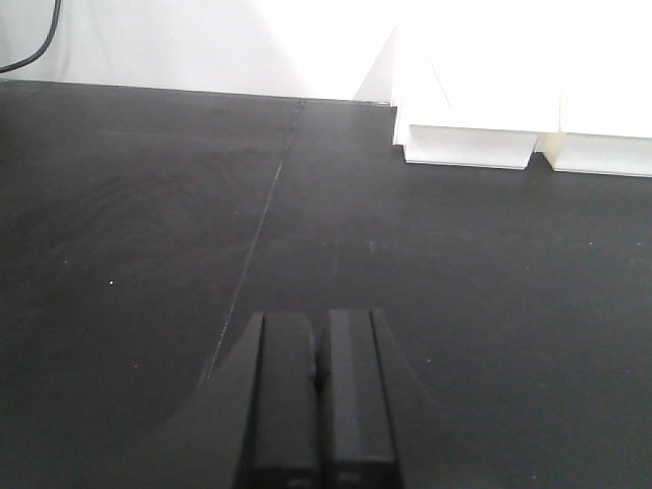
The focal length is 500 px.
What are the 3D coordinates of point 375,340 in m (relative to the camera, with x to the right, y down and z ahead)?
(0.012, 0.023, 0.097)

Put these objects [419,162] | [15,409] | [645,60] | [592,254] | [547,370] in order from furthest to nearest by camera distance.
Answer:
1. [645,60]
2. [419,162]
3. [592,254]
4. [547,370]
5. [15,409]

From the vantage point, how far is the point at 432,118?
1.682 ft

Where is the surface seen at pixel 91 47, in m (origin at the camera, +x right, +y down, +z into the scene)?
(-0.326, -0.255, 0.739)

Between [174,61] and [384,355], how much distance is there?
730 mm

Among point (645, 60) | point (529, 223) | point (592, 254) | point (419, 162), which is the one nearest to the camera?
point (592, 254)

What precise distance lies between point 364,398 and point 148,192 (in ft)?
1.43

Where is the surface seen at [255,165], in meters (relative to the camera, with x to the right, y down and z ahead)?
(-0.063, -0.060, 0.538)

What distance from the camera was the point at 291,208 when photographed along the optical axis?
0.46 meters

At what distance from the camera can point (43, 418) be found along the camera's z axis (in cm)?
26.9

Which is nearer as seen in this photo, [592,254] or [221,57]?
[592,254]

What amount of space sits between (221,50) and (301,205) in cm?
36.5

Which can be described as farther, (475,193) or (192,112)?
(192,112)

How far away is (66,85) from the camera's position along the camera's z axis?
2.447 ft

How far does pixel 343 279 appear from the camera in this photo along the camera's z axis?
0.38 metres

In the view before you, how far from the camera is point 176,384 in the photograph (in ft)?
0.95

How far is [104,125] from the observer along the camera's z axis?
61.6 cm

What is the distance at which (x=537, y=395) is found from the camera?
11.60 inches

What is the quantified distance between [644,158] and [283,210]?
37.8 cm

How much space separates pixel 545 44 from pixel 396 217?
379 mm

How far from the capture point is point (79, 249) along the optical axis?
1.307 feet

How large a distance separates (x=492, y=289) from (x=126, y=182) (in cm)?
35.1

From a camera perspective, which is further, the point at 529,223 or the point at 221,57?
the point at 221,57
